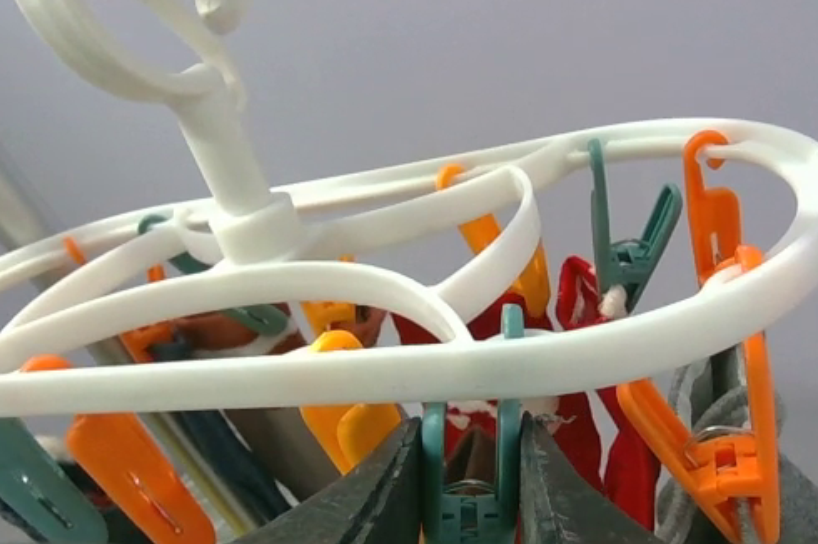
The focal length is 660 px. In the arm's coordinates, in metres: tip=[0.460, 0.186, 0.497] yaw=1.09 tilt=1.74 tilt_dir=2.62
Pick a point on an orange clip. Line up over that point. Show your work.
Orange clip: pixel (111, 444)
Going straight down, the gripper lands at: (471, 434)
Error right in the image ≈ -0.111 m
Error up in the image ≈ 0.024 m
Image right, in the arm's axes = (cos(yaw), sin(yaw)) = (cos(1.09), sin(1.09)) = (0.462, 0.887)
Image up, in the arm's axes = (-sin(yaw), cos(yaw)) = (-0.887, 0.462)
Move = error right × image right + error up × image up = -0.111 × (0.462, 0.887) + 0.024 × (-0.887, 0.462) = (-0.073, -0.087) m
Target = tip + move = (0.460, 0.186) + (-0.073, -0.087) = (0.387, 0.099) m
Distance to move = √((-0.073)² + (-0.087)²) = 0.114 m
Lined up already (within 0.02 m)? 0.114 ≥ 0.02, so no
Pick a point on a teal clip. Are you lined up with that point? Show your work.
Teal clip: pixel (468, 514)
Going straight down, the gripper lands at: (471, 434)
Error right in the image ≈ -0.002 m
Error up in the image ≈ -0.018 m
Image right, in the arm's axes = (cos(yaw), sin(yaw)) = (cos(1.09), sin(1.09)) = (0.462, 0.887)
Image up, in the arm's axes = (-sin(yaw), cos(yaw)) = (-0.887, 0.462)
Move = error right × image right + error up × image up = -0.002 × (0.462, 0.887) + (-0.018) × (-0.887, 0.462) = (0.015, -0.010) m
Target = tip + move = (0.460, 0.186) + (0.015, -0.010) = (0.475, 0.176) m
Distance to move = √(0.015² + (-0.010)²) = 0.018 m
Lined up (within 0.02 m)? 0.018 < 0.02, so yes
